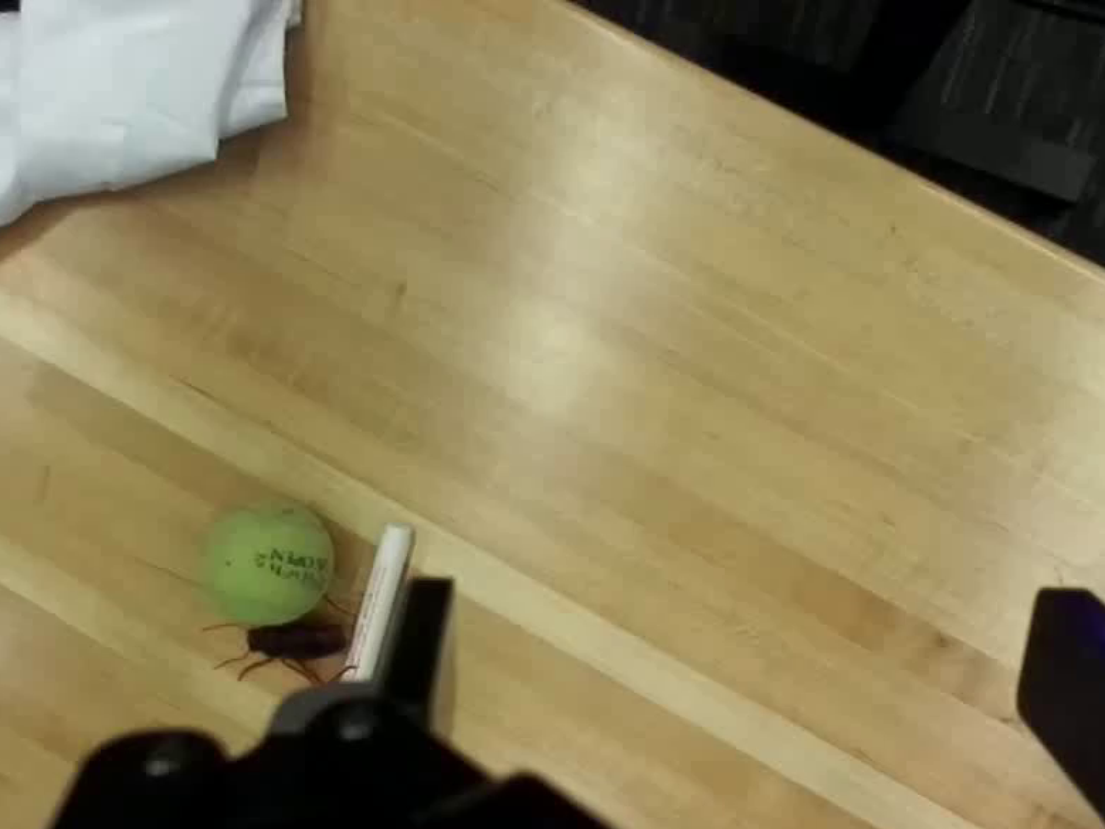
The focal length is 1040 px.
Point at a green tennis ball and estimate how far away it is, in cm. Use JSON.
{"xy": [267, 558], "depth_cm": 49.6}
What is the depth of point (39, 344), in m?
0.568
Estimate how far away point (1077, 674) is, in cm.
14.4
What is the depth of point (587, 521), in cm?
53.1
